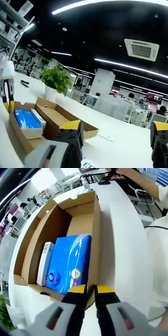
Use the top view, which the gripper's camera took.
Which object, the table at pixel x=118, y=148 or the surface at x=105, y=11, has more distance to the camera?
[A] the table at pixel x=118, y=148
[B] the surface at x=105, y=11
[B]
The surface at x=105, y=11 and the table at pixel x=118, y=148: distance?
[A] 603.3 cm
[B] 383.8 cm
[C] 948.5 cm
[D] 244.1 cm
[D]
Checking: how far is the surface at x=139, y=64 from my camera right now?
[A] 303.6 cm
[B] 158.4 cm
[A]
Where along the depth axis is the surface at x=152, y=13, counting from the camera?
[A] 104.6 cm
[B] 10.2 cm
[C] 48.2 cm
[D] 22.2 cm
[A]
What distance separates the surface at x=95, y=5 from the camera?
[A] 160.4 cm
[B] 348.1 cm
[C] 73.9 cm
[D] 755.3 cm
[A]
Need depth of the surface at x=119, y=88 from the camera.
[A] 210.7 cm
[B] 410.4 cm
[B]
